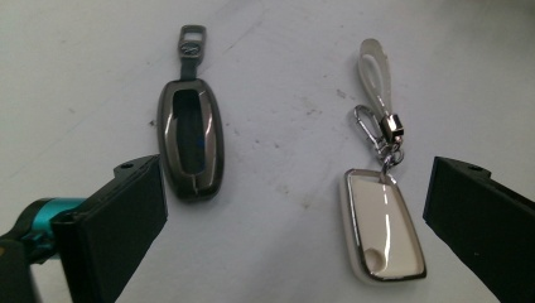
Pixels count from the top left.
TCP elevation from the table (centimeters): 6.7
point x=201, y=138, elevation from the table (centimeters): 1.6
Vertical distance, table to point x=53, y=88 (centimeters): 0.0
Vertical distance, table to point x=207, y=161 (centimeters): 1.5
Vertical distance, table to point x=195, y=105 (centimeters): 1.8
